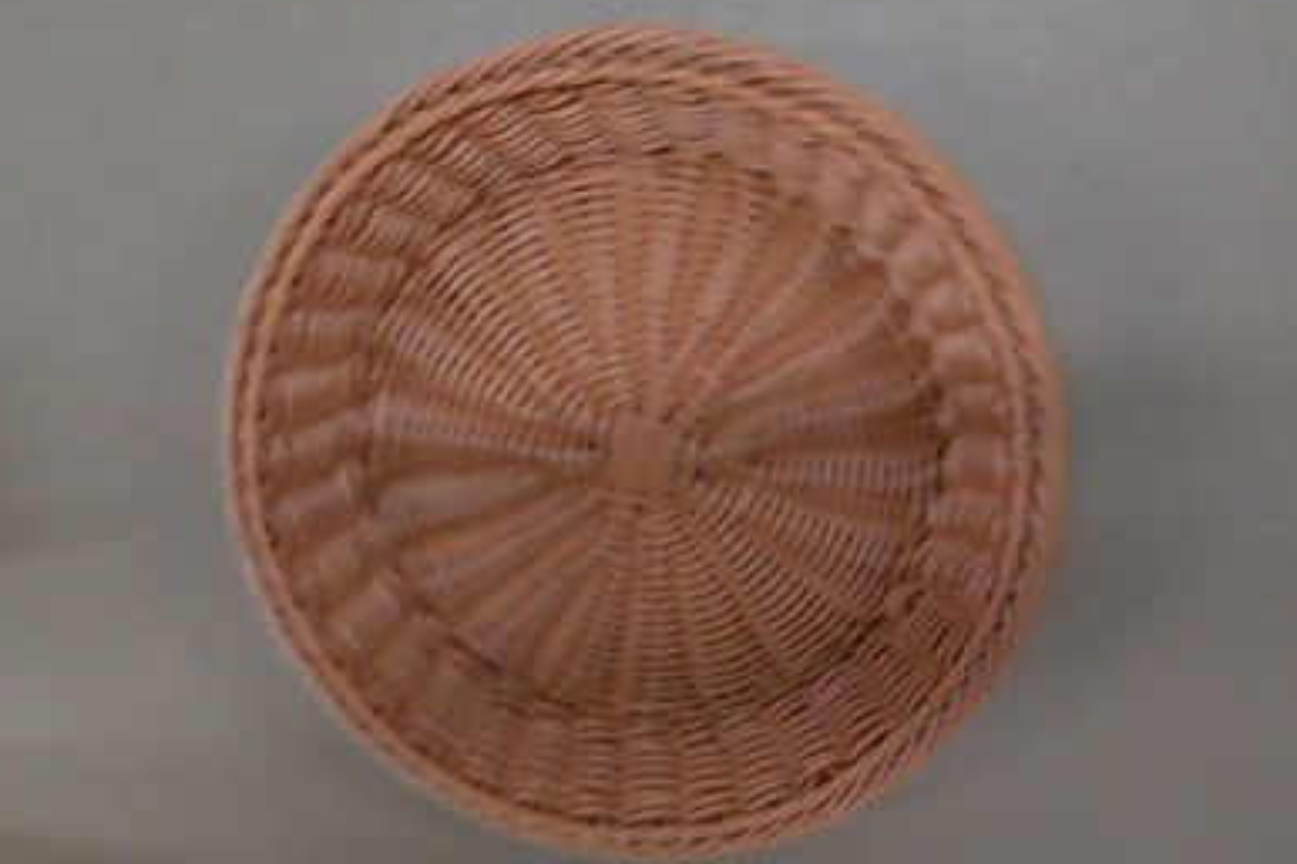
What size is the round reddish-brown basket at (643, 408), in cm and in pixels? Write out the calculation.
Physical size ≈ 28.7 cm
Edges: (346, 144), (940, 738)
Size in pixels = √((940 − 346)² + (738 − 144)²) = 840 px
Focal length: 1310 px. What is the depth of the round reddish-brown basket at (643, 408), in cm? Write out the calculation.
Distance from the camera = focal length × physical size / size in pixels = 1310 × 28.7 / 840 = 44.8 cm
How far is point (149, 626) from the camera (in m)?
0.54
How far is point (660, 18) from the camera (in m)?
0.46
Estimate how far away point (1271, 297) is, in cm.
47.6
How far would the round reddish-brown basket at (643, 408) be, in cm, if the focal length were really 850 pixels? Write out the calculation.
Distance from the camera = focal length × physical size / size in pixels = 850 × 28.7 / 840 = 29.0 cm
